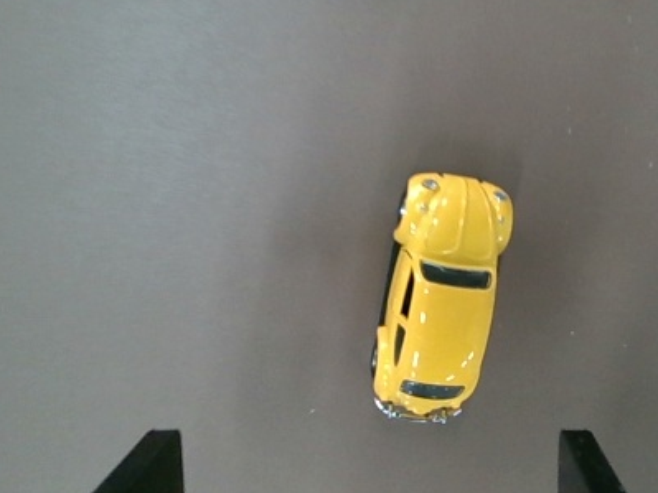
* **width across the yellow beetle car located at column 452, row 233:** 4.6 centimetres
* **est. length of the yellow beetle car located at column 452, row 233:** 11.0 centimetres
* **depth to the yellow beetle car located at column 452, row 233:** 26.0 centimetres
